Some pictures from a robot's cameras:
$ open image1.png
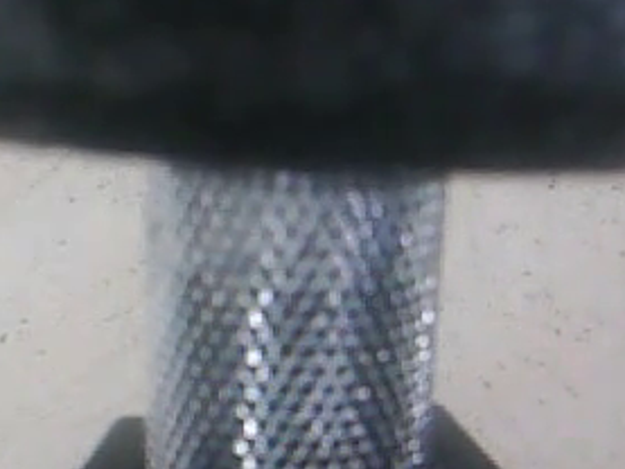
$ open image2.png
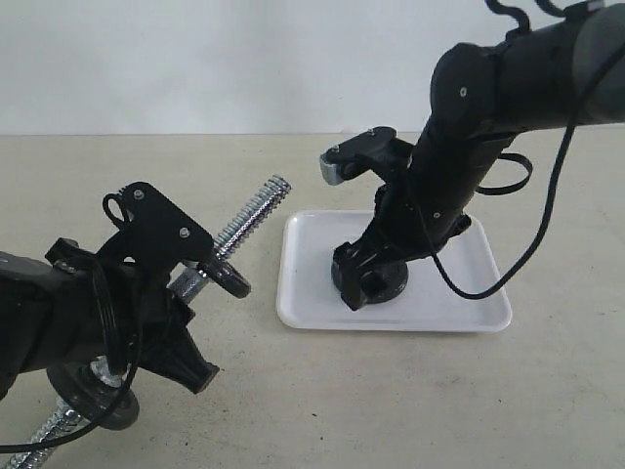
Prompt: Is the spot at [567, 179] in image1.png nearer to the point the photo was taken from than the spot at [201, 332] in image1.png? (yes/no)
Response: no

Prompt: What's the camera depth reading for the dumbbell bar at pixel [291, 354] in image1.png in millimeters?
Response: 96 millimeters

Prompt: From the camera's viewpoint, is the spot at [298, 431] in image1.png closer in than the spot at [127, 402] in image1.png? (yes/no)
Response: yes

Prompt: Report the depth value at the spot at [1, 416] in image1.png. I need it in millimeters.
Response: 228 millimeters

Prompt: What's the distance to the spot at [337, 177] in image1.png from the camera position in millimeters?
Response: 92 millimeters

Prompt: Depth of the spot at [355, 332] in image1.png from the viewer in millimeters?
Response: 97 millimeters

